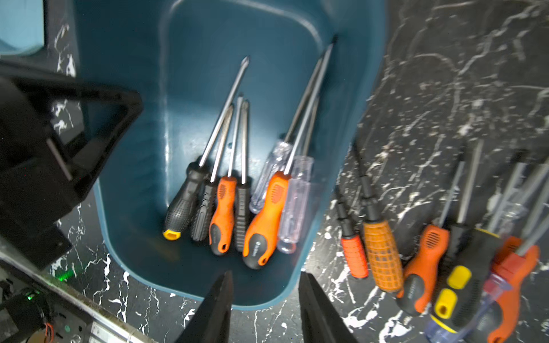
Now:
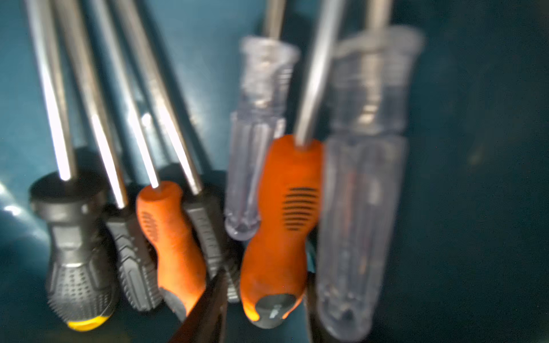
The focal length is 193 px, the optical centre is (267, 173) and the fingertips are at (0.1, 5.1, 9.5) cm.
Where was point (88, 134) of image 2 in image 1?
[214, 152]
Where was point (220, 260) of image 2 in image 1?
[242, 218]
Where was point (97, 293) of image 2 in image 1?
[186, 217]
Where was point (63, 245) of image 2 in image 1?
[188, 190]
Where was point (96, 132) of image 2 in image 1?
[218, 152]
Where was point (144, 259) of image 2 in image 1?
[209, 208]
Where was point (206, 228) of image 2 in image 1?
[242, 199]
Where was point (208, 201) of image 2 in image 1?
[246, 188]
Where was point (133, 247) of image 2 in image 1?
[208, 200]
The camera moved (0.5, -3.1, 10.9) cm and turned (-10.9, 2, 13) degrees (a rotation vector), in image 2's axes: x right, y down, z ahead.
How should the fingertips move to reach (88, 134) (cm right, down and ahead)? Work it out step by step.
Match in image 1: (214, 152)
Lens distortion: small
Corrected for the turn = (214, 152) rotated by (10.9, -2, -13) degrees = (197, 128)
Parallax in x = 197 − 88 = 109 px
Pixels from centre = 197 − 267 = -70 px
Depth = (focal length × move right − pixels from centre × move ahead) ÷ parallax = (193 × 0.5 − (-70) × 10.9) ÷ 109 = (96.5 − (-763)) ÷ 109 = 859.5 ÷ 109 = 7.9 cm
Right of the camera = (x − centre x) × depth ÷ focal length = (88 − 267) × 7.9 ÷ 193 = -7.3 cm
Down from the camera = (y − centre y) × depth ÷ focal length = (134 − 173) × 7.9 ÷ 193 = -1.6 cm
Offset = (right, down, depth) − fingertips = (-7.3, -1.6, 7.9) − (0.1, 5.1, 9.5) = (-7.4, -6.7, -1.6) cm
Would the fingertips close on that exact spot? no
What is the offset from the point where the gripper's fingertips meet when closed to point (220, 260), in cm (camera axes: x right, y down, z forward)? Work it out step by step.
Match in image 1: (242, 218)
Lens distortion: small
Corrected for the turn = (242, 218) rotated by (10.9, -2, -13) degrees = (242, 186)
Parallax in y = 186 − 260 = -74 px
Pixels from centre = 186 − 173 = 13 px
Depth = (focal length × move down − pixels from centre × move ahead) ÷ parallax = (193 × (-3.1) − 13 × 10.9) ÷ (-74) = (-598.3 − 141.7) ÷ (-74) = -740 ÷ (-74) = 10.0 cm
Right of the camera ≈ -2.4 cm
Down from the camera ≈ 4.2 cm
Offset = (right, down, depth) − fingertips = (-2.4, 4.2, 10.0) − (0.1, 5.1, 9.5) = (-2.5, -0.9, 0.5) cm
Would the fingertips close on that exact spot? maybe
